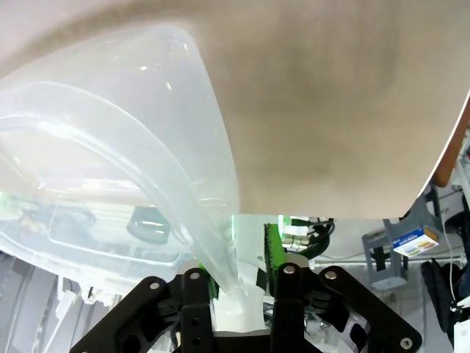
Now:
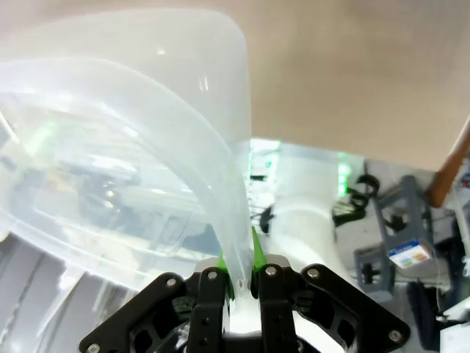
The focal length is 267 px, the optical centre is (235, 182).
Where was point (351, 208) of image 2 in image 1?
[308, 241]
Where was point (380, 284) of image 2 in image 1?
[392, 271]
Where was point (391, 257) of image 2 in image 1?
[395, 249]
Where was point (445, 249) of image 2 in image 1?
[458, 224]
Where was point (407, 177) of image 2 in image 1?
hidden
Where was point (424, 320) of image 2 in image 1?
[441, 302]
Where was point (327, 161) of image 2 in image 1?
hidden
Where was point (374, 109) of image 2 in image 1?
[256, 163]
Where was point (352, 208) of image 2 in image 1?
[309, 241]
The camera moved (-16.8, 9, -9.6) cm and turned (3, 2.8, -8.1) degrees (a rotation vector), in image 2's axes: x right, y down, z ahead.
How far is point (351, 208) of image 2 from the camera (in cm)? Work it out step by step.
Same point in image 1: (308, 241)
Lens distortion: too large to triangulate
Estimated depth ≈ 55.9 cm
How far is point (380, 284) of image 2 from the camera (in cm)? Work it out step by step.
Same point in image 1: (392, 271)
Lens distortion: too large to triangulate
Estimated depth ≈ 183.5 cm
